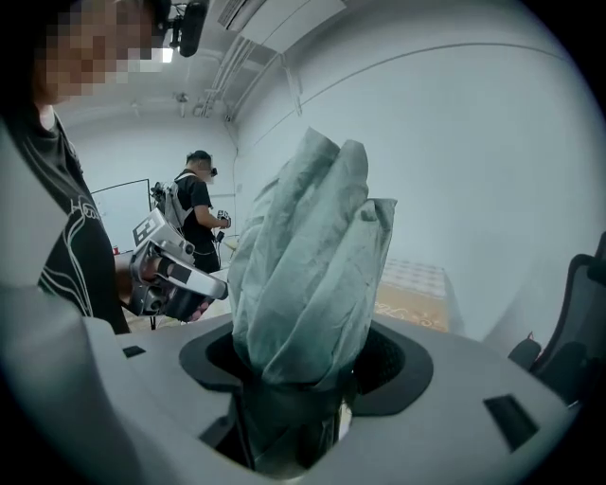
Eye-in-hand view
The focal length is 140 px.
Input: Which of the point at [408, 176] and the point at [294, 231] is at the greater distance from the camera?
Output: The point at [408, 176].
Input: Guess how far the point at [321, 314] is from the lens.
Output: 6.5 cm.
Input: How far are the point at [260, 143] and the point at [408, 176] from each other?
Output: 183.4 cm.
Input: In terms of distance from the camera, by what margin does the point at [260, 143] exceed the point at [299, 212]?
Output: 161.0 cm.
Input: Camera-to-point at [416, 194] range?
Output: 67.9 cm.
